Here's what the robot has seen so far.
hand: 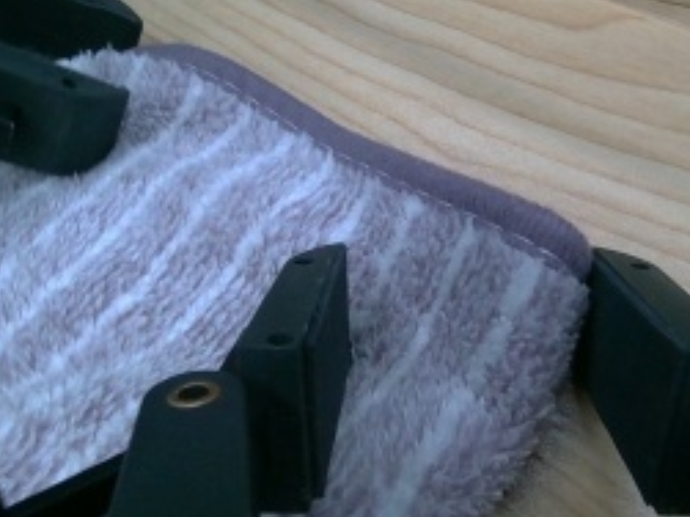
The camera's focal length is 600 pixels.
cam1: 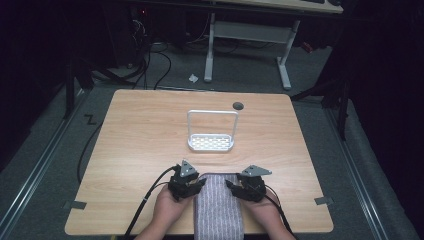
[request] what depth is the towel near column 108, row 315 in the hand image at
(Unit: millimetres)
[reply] 110 millimeters
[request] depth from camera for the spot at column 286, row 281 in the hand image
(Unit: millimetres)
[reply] 88 millimeters
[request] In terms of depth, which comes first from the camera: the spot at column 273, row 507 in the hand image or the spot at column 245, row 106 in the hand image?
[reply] the spot at column 273, row 507 in the hand image
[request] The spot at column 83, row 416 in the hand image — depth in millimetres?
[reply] 101 millimeters
